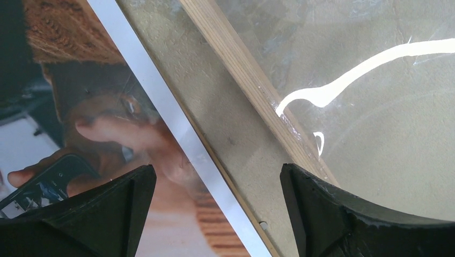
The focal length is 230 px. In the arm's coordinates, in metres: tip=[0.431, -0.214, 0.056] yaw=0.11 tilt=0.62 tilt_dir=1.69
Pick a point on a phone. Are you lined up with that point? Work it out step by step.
Phone: pixel (42, 192)
Going straight down, the gripper lands at: (221, 152)
Gap right in the picture ≈ -0.147 m
Gap up in the picture ≈ -0.035 m
Picture right, in the arm's axes = (cos(yaw), sin(yaw)) = (cos(0.11), sin(0.11)) = (0.994, 0.110)
Picture up, in the arm's axes = (-sin(yaw), cos(yaw)) = (-0.110, 0.994)
Move = gap right * picture right + gap up * picture up = -0.147 * (0.994, 0.110) + (-0.035) * (-0.110, 0.994) = (-0.142, -0.051) m
New position = tip + move = (0.431, -0.214) + (-0.142, -0.051) = (0.289, -0.265) m
Length of the move = sqrt((-0.142)^2 + (-0.051)^2) = 0.151 m
Lined up (within 0.02 m)? 0.151 >= 0.02, so no
